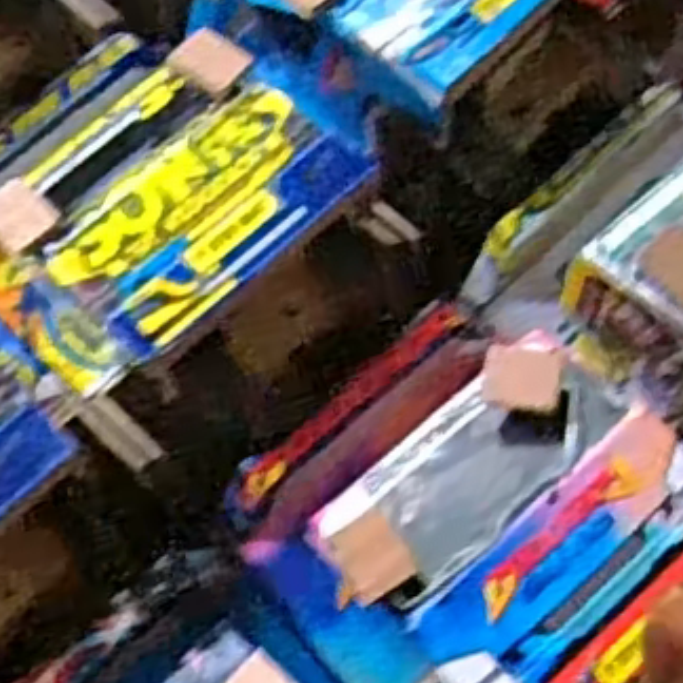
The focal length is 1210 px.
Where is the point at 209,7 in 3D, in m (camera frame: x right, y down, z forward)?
(-0.054, -0.137, 0.500)

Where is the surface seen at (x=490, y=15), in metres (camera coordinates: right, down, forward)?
(0.052, -0.113, 0.416)

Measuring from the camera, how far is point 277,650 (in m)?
0.432

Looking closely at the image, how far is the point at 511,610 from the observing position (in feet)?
1.150

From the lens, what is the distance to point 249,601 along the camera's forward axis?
438 millimetres

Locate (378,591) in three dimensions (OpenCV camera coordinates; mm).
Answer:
(11, 73, 358)

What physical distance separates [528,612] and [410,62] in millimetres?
190

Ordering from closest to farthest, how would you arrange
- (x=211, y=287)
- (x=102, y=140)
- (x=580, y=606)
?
(x=580, y=606), (x=211, y=287), (x=102, y=140)

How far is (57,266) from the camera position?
1.313 feet

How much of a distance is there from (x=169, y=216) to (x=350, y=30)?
0.300ft

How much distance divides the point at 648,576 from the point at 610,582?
0.011m

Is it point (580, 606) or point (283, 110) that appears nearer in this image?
point (580, 606)

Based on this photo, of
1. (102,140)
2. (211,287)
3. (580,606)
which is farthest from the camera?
(102,140)

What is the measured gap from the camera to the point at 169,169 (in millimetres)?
411

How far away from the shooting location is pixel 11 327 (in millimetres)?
487

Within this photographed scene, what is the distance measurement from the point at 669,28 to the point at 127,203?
0.242 m

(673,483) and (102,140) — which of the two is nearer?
(673,483)

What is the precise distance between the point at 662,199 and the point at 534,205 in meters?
0.060

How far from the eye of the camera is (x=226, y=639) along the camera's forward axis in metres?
0.376

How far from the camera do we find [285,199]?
0.401 meters

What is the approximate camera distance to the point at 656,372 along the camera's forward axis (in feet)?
1.396

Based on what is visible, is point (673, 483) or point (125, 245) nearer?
point (673, 483)

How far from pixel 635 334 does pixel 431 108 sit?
0.106 meters
